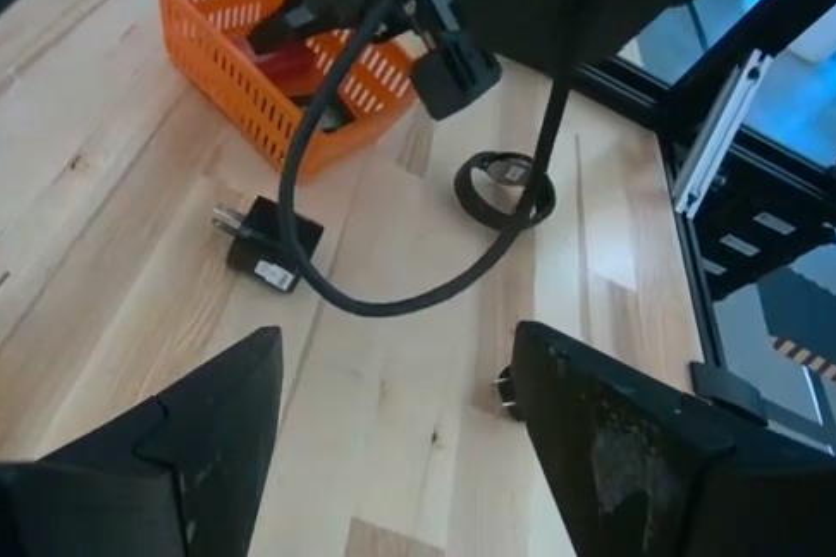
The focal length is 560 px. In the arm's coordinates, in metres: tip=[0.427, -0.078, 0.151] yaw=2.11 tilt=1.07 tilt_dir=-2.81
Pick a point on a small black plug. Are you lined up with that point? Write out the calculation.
Small black plug: at (265, 246)
Going straight down, the gripper lands at: (239, 531)
Offset right in the image: about -0.010 m, after correcting for the viewing angle (in raw pixels, the point is right of the landing spot)
Offset up in the image: about 0.120 m
Image right, in the arm's axes = (cos(yaw), sin(yaw)) = (cos(2.11), sin(2.11)) = (-0.513, 0.858)
Image up, in the arm's axes = (-sin(yaw), cos(yaw)) = (-0.858, -0.513)
Move = offset right * image right + offset up * image up = -0.010 * (-0.513, 0.858) + 0.120 * (-0.858, -0.513) = (-0.098, -0.070) m
New position = tip + move = (0.427, -0.078) + (-0.098, -0.070) = (0.329, -0.148) m
Length of the move = sqrt((-0.098)^2 + (-0.070)^2) = 0.120 m
Lined up (within 0.02 m)? 0.120 >= 0.02, so no
